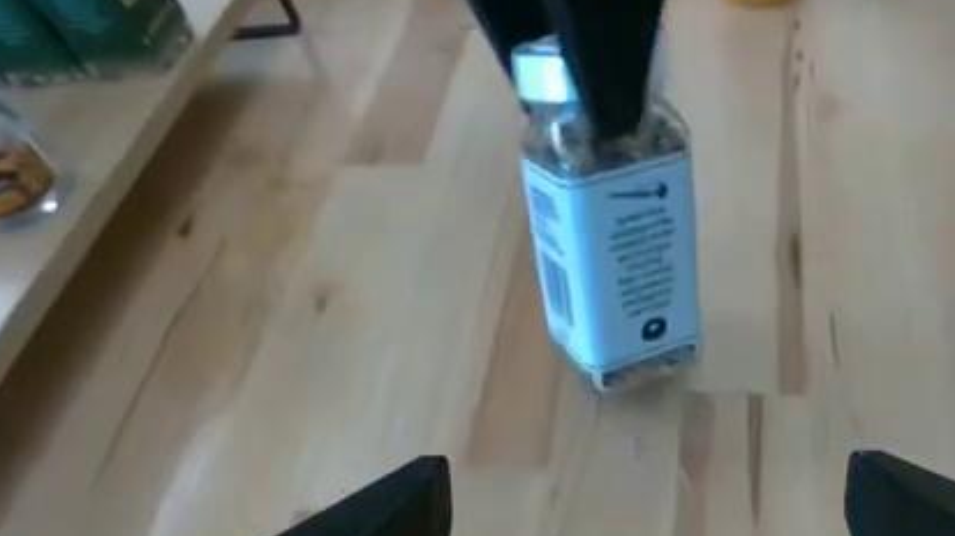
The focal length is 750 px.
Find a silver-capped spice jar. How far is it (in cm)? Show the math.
Pixel: (609, 190)
Edge pixels: (532, 218), (693, 203)
Span in the image = sqrt((693 - 532)^2 + (218 - 203)^2) = 162 px
Real span ≈ 4.8 cm
Distance from the camera = focal length * real span / span in the image = 750 * 4.8 / 162 = 22.2 cm
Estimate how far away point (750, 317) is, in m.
0.28
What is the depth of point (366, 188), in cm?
36.2
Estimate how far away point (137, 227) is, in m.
0.37
